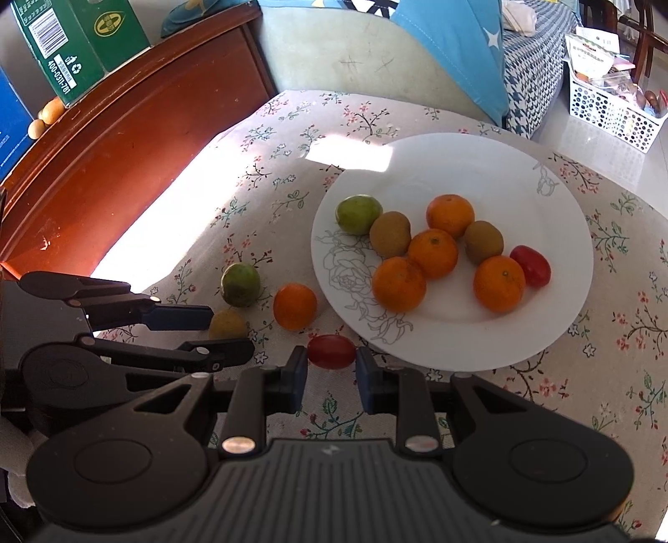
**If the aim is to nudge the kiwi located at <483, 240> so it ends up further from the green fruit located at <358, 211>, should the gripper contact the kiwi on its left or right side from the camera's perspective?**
Left.

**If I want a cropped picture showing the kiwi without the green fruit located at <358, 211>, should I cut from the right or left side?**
Left.

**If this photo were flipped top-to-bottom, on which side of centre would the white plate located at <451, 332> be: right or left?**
Right.

